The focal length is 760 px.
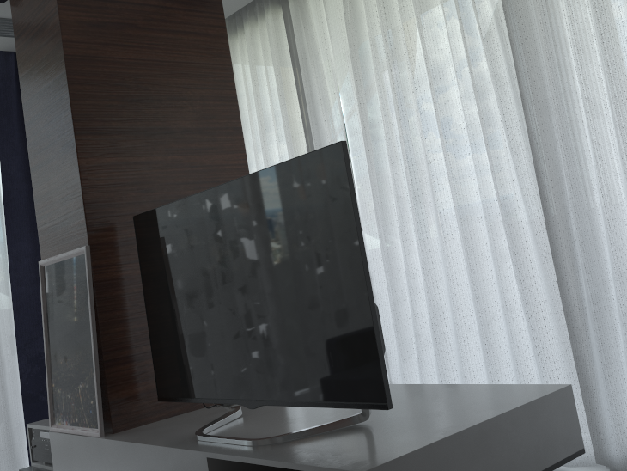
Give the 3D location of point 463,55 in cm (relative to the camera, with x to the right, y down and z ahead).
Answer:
(67, -81, 334)

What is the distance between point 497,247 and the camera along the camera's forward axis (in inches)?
130

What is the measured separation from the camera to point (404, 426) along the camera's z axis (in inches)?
84.1

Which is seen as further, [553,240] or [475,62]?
[475,62]

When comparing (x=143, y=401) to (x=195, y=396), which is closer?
(x=195, y=396)

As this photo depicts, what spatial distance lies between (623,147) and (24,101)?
8.14ft

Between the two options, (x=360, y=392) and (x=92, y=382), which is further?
(x=92, y=382)

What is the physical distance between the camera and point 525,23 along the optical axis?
3.03m

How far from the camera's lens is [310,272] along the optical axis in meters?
2.15

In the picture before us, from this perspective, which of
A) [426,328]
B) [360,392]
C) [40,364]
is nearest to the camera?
[360,392]

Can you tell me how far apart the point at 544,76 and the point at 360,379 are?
1.65 metres

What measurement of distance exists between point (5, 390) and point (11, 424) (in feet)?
0.61

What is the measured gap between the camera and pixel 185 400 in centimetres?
274

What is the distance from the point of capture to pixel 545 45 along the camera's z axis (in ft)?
9.53

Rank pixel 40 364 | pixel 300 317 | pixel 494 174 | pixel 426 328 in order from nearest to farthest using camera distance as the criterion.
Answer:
1. pixel 300 317
2. pixel 494 174
3. pixel 426 328
4. pixel 40 364

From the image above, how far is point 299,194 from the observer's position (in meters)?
2.15

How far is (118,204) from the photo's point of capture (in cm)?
301

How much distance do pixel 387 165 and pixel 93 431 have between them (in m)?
1.84

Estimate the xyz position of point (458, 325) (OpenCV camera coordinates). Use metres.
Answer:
(0.66, 0.41, 3.49)

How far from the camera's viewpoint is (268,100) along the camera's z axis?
447 cm

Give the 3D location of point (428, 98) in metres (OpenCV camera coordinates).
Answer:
(0.54, -0.65, 3.54)

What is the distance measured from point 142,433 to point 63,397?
20.5 inches

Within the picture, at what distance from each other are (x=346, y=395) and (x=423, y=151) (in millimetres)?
1784
